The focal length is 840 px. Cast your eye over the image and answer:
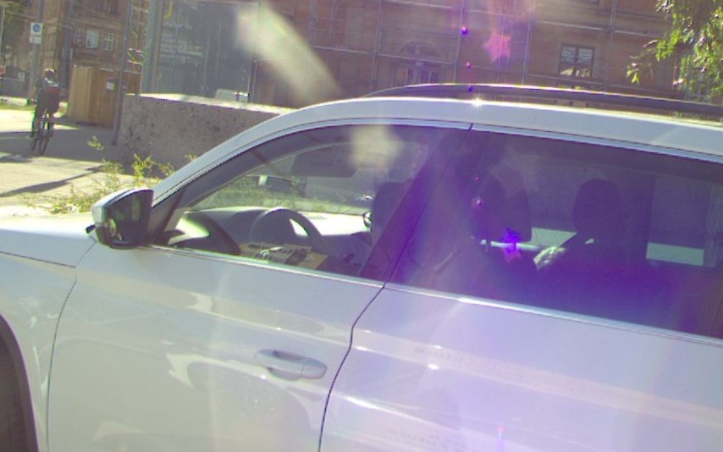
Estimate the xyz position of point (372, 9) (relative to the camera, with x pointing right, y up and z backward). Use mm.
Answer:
(474, 8116, -32285)

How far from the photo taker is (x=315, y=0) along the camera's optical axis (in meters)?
33.1

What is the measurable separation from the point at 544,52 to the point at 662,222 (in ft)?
104

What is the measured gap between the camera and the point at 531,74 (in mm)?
31178

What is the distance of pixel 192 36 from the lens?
2507 cm

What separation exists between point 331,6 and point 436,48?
4.71 m

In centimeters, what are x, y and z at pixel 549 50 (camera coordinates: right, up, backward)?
(746, 666, -3200)

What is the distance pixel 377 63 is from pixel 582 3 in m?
8.48

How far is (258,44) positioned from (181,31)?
2.36 metres

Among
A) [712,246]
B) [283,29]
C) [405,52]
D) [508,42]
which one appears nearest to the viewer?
[712,246]

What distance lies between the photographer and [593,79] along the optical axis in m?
30.8

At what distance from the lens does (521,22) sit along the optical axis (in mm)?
31532

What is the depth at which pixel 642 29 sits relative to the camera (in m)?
31.4

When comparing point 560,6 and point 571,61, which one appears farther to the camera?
point 571,61

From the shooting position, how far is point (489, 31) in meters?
31.6

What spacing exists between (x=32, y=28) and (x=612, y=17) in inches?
1061

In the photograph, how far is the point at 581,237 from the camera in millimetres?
3049

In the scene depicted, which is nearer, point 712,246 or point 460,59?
point 712,246

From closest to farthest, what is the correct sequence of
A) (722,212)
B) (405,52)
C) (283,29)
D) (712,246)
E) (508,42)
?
(712,246)
(722,212)
(283,29)
(508,42)
(405,52)

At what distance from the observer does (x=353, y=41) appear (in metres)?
32.5

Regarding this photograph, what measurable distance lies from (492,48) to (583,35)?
12.3 feet

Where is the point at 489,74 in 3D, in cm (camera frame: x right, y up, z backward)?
(500, 563, -3174)

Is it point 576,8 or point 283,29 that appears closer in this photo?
point 283,29
